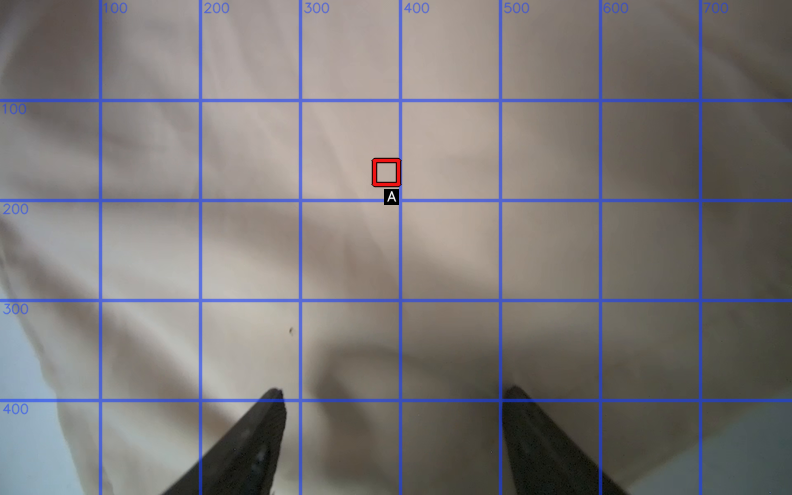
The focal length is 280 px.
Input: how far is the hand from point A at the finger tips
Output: 7.6 cm
